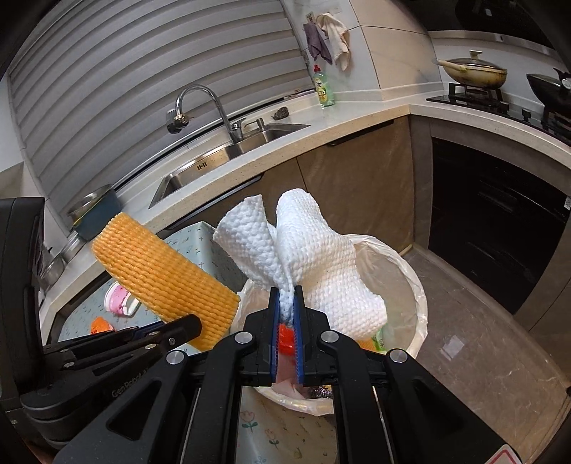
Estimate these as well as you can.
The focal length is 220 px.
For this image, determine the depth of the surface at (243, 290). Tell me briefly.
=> The surface at (243, 290) is at a depth of 313 mm.
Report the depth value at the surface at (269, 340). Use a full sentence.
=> Relative to the camera, the surface at (269, 340) sits at a depth of 78 mm.
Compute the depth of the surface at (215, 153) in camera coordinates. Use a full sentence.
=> The photo places the surface at (215, 153) at a depth of 915 mm.
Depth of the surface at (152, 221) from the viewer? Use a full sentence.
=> The camera is separated from the surface at (152, 221) by 486 mm.
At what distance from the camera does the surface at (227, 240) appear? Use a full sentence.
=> Along the camera's viewing axis, the surface at (227, 240) is 125 mm out.
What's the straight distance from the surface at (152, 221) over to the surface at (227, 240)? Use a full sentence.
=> The distance of the surface at (152, 221) from the surface at (227, 240) is about 477 mm.
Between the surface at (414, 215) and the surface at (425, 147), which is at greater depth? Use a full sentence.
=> Between the surface at (425, 147) and the surface at (414, 215), the one that lies farther from the camera is the surface at (414, 215).
